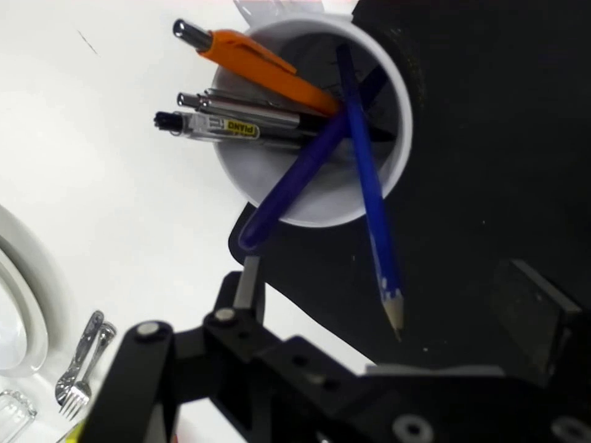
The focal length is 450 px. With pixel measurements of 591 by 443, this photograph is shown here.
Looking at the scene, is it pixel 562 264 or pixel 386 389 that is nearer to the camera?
pixel 386 389

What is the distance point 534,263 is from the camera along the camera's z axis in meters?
0.28

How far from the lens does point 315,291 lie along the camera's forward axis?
0.35 meters

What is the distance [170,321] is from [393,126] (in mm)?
287

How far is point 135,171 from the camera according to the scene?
1.203 ft

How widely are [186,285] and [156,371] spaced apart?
315 millimetres

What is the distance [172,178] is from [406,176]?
183 mm

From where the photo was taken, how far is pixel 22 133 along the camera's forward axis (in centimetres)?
39.4

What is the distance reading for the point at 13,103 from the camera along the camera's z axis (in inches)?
15.07

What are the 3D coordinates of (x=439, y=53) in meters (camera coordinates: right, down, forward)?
(0.081, -0.094, 0.249)

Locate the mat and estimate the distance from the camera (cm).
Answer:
(499, 111), 24.9 cm

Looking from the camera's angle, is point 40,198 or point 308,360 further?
point 40,198

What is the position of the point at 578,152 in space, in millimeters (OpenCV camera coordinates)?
(155, -38, 243)

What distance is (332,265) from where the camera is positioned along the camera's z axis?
33.2cm

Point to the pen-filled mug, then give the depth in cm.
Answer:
[266, 174], 21.6 cm

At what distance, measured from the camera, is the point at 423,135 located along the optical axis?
0.884ft

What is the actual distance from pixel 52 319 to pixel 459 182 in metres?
0.45

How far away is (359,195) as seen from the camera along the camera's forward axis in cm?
19.7

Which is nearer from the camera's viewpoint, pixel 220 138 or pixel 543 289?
pixel 543 289
